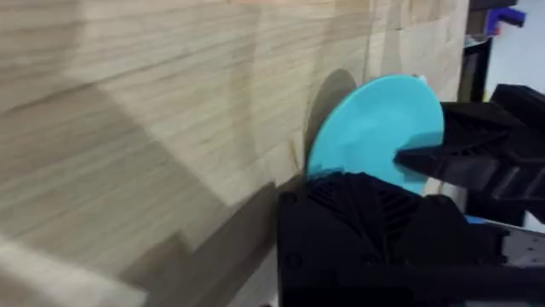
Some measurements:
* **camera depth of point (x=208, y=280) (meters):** 0.134
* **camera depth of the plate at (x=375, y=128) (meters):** 0.201
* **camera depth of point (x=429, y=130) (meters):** 0.216
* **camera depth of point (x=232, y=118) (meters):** 0.132
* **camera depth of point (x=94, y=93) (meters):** 0.084
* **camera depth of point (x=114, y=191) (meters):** 0.094
